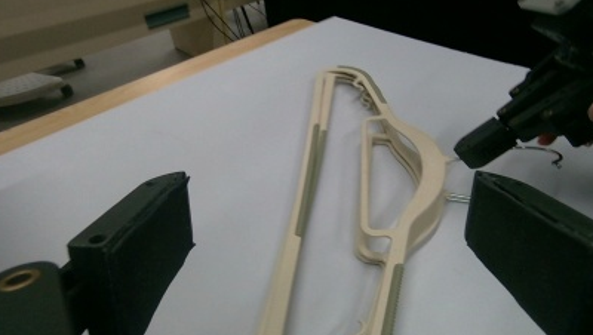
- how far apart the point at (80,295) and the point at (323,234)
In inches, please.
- 8.6 in
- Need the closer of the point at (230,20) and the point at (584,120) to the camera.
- the point at (584,120)
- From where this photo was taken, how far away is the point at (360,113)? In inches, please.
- 15.6 in
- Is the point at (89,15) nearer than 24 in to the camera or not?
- no
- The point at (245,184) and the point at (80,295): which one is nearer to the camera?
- the point at (80,295)
